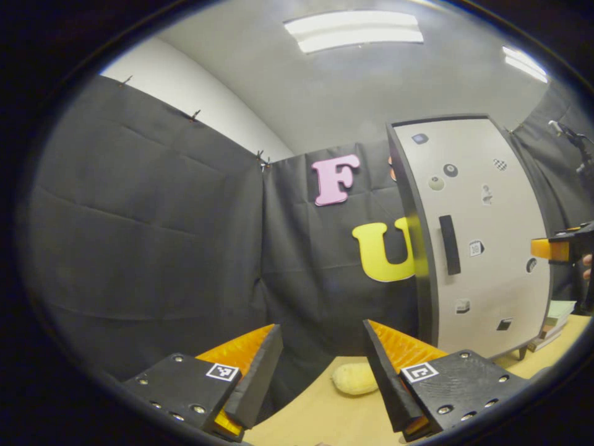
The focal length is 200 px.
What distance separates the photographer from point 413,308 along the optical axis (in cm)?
66.1

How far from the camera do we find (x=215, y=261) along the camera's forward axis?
81.7 centimetres

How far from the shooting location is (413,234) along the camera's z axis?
21.71 inches

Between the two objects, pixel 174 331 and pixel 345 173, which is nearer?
pixel 174 331

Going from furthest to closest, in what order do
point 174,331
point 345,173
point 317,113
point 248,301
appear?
point 317,113 → point 345,173 → point 248,301 → point 174,331

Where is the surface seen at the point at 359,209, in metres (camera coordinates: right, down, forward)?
(0.301, -0.074, 0.916)

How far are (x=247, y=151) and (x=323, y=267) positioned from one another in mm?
947

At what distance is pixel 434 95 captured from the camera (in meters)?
1.380

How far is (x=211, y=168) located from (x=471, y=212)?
3.534 ft

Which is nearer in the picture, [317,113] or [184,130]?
[184,130]

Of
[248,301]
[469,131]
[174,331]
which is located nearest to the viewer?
[469,131]

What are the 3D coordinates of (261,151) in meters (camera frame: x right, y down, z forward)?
(-0.280, -0.608, 1.393)

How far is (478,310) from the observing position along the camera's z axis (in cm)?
25.7

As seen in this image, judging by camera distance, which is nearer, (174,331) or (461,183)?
(461,183)

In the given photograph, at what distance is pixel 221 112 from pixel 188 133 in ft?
2.882

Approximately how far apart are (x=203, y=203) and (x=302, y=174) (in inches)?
23.19

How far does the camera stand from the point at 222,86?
1.427 metres

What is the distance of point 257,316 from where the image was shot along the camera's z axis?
0.882 m

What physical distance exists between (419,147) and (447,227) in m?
0.252

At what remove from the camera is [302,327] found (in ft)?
2.787

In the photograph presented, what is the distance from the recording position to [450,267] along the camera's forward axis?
12.42 inches

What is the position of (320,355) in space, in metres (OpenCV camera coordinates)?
(0.097, 0.771, 0.802)

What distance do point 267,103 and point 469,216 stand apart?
7.569ft
